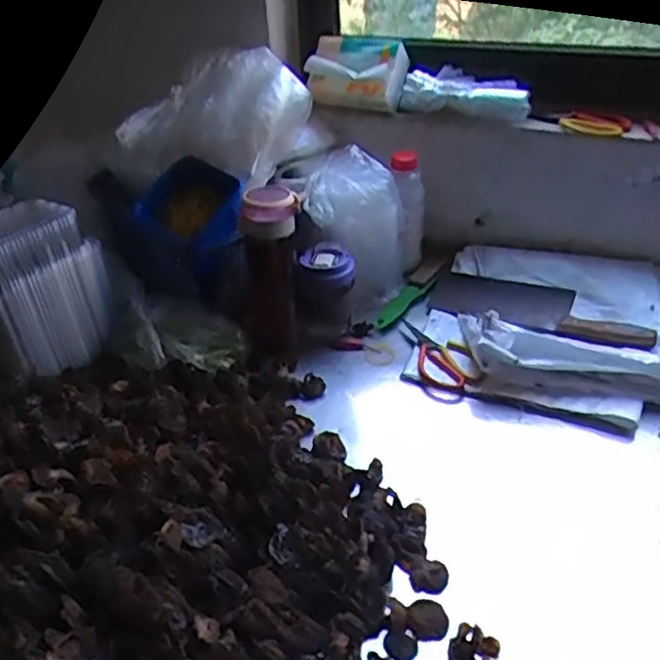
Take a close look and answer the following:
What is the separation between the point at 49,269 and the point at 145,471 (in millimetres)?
377

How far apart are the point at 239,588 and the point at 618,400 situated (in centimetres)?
51.8

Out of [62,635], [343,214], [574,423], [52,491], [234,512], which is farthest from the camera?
[343,214]

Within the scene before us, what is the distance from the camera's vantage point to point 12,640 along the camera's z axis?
46.8 cm

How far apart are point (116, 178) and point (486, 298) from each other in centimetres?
60.0

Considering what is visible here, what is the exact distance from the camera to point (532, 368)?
84.8cm

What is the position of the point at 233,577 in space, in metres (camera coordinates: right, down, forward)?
(-0.087, 0.222, 0.592)

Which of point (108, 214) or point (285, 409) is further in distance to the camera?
point (108, 214)

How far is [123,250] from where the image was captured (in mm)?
1081

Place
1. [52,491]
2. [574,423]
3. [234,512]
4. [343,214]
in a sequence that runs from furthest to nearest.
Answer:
[343,214], [574,423], [234,512], [52,491]

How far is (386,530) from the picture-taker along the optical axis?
675 millimetres

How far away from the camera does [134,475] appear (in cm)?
59.0

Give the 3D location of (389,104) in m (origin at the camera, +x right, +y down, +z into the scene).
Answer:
(0.092, -0.349, 1.022)

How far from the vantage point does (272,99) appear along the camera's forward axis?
933 mm

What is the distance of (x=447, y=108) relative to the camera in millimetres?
992

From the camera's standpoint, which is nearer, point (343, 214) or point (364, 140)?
point (343, 214)

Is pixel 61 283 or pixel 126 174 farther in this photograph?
pixel 126 174

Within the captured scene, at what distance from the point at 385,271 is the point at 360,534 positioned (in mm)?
495

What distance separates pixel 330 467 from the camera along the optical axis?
29.42 inches

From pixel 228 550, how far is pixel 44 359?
0.419 metres

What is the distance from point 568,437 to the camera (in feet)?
2.729

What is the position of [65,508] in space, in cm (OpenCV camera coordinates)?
(-21.3, 14.4, 53.3)

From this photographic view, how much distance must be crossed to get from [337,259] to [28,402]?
44.7cm
